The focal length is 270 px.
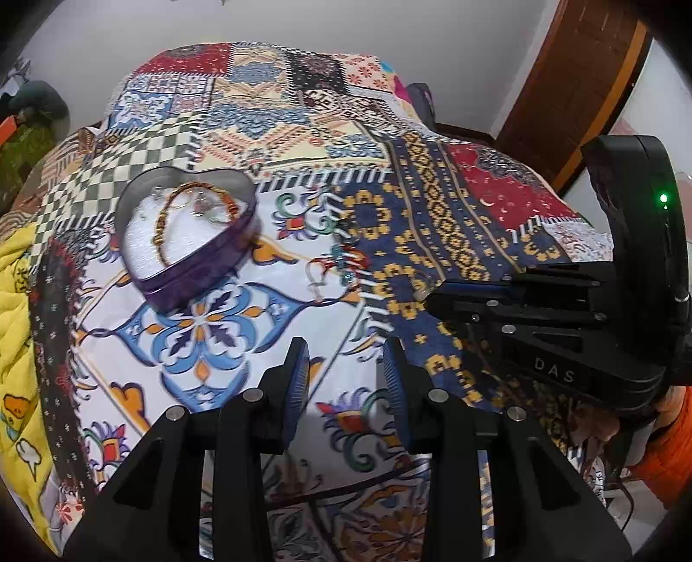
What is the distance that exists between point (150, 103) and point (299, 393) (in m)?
0.555

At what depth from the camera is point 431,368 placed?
137 mm

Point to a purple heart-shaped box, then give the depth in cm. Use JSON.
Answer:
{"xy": [190, 234], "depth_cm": 13.4}

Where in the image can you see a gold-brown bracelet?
(173,216)

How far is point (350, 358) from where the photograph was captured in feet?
0.449

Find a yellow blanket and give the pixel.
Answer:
(17, 303)

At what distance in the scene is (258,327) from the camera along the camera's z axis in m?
0.133

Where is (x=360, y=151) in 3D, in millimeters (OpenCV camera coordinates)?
(11, -109, 210)

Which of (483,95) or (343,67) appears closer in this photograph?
(343,67)

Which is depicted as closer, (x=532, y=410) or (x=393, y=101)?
(x=532, y=410)

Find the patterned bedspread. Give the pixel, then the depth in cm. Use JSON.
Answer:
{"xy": [303, 130], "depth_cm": 21.3}

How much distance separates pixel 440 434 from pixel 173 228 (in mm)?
165

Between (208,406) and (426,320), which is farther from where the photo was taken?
(426,320)

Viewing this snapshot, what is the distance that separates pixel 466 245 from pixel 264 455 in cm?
21.1

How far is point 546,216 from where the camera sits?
0.675 ft

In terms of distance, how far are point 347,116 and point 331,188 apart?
1.182 feet

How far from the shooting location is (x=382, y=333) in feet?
0.487

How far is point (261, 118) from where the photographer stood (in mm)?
211

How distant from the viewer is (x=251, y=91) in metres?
0.410

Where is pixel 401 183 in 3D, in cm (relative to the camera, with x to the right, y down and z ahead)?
(4.7, -8.2, 21.7)

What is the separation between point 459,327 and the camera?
0.159m
